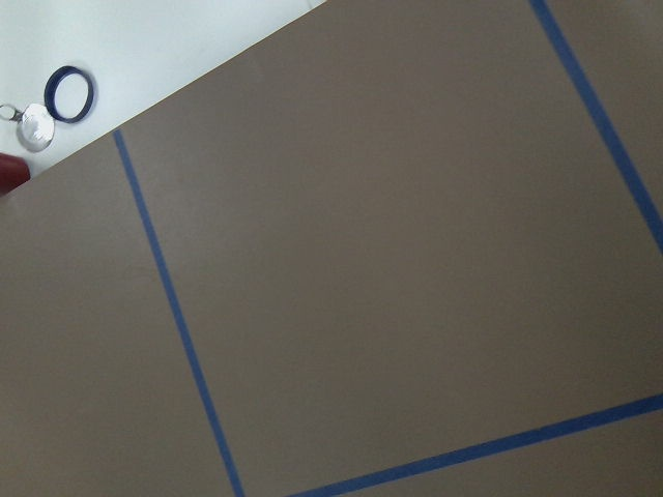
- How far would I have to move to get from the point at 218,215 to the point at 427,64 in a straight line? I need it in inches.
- 8.8in
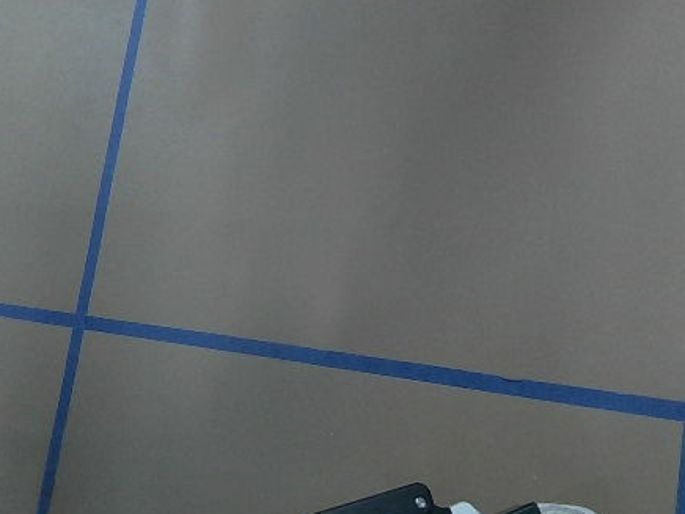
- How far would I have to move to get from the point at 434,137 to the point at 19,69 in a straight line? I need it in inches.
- 13.8in
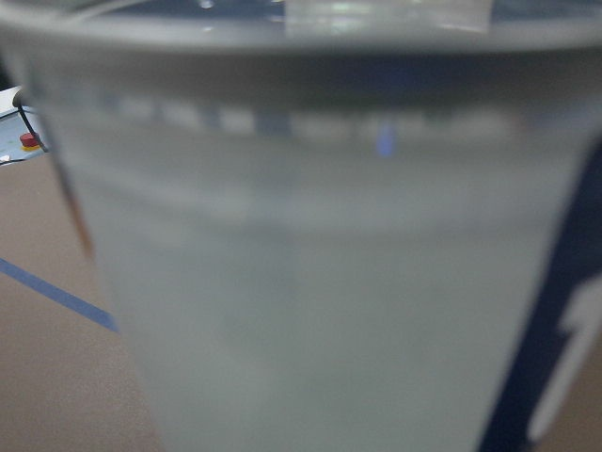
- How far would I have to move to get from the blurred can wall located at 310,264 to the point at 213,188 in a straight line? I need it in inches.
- 2.5in
